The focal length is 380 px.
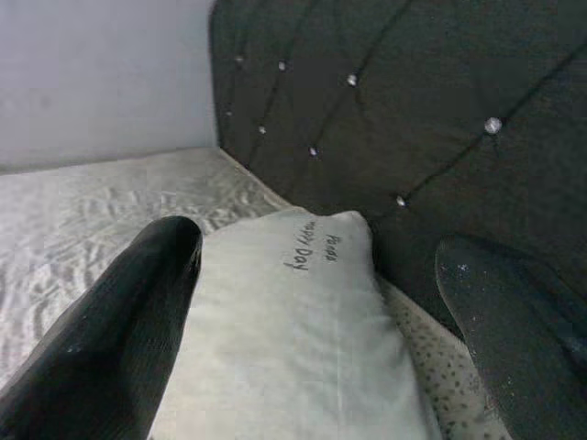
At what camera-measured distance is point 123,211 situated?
3.110 ft

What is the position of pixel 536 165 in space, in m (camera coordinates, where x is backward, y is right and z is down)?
(-0.432, 0.279, -0.063)

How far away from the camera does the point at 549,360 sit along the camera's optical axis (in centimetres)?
6.1

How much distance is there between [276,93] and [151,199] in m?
0.434

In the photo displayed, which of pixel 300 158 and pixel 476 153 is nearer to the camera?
pixel 476 153

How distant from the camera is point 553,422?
0.062 m

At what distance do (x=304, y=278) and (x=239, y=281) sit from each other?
0.257 feet

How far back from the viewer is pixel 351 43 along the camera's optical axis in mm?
662

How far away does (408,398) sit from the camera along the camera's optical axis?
34.8 centimetres

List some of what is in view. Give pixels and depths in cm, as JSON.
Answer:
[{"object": "pillow", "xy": [293, 312], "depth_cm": 40.6}]

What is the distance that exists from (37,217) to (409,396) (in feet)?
3.081

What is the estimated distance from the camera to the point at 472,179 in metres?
0.509

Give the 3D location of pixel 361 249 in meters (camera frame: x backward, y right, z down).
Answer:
(-0.587, 0.104, 0.047)

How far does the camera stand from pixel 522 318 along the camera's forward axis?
0.068 meters

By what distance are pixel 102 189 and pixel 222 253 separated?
27.61 inches

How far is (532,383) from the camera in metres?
0.066

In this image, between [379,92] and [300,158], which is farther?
[300,158]

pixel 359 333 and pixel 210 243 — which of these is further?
pixel 210 243
